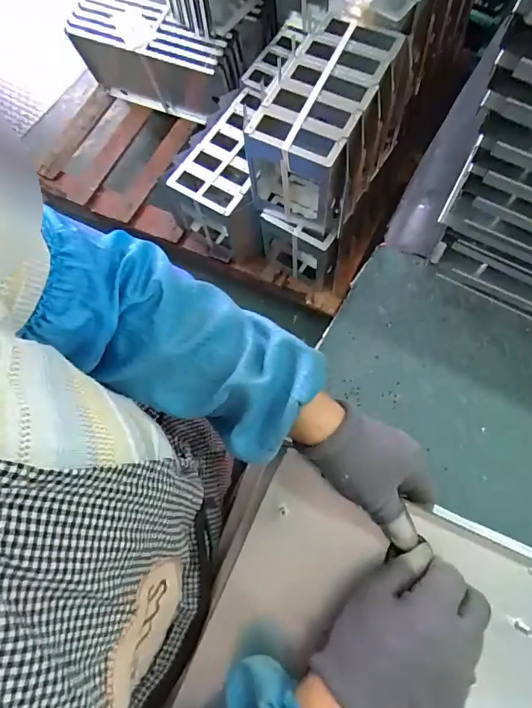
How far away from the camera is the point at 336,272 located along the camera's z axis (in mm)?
1181

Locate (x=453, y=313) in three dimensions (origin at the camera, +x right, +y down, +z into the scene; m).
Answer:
(0.229, -0.050, 0.542)

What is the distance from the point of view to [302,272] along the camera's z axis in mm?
1211

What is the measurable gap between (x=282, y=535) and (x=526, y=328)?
0.38 metres

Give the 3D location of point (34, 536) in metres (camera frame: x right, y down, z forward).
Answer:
(-0.092, 0.073, 0.189)

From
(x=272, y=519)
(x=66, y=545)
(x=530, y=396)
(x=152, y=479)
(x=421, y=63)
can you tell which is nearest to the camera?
(x=66, y=545)

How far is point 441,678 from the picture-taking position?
0.29 m

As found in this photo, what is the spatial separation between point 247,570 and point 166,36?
49.73 inches

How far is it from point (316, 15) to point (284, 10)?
5.12 inches

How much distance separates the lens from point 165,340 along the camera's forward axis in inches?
12.33

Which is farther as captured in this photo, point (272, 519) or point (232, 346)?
point (272, 519)

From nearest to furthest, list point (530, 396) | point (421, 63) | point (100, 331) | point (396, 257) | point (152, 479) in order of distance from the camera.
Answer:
point (152, 479), point (100, 331), point (530, 396), point (396, 257), point (421, 63)

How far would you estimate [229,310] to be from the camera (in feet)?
1.11

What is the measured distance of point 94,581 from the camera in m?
0.21

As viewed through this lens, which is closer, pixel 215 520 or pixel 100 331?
pixel 100 331

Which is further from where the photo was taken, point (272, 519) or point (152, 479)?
point (272, 519)

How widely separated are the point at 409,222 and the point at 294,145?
0.933 feet

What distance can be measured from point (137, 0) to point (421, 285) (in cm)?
116.6

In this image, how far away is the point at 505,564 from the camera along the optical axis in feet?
1.20

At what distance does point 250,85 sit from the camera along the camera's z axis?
108.4 centimetres

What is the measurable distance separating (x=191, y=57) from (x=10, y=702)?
1.27 metres

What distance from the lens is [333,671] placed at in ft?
0.98

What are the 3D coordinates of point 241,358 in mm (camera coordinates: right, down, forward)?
(-17, 3, 323)
